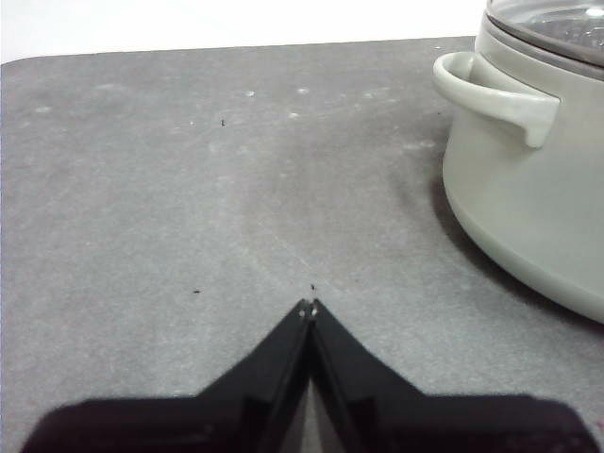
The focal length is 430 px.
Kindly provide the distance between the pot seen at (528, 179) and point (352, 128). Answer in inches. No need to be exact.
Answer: approx 10 in
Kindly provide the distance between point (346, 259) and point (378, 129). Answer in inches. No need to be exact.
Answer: approx 8 in
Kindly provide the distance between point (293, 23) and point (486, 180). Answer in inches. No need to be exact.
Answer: approx 21 in
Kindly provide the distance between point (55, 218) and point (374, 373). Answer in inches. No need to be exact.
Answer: approx 12 in
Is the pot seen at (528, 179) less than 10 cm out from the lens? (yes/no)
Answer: no
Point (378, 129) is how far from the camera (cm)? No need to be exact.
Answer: Close to 43 cm.
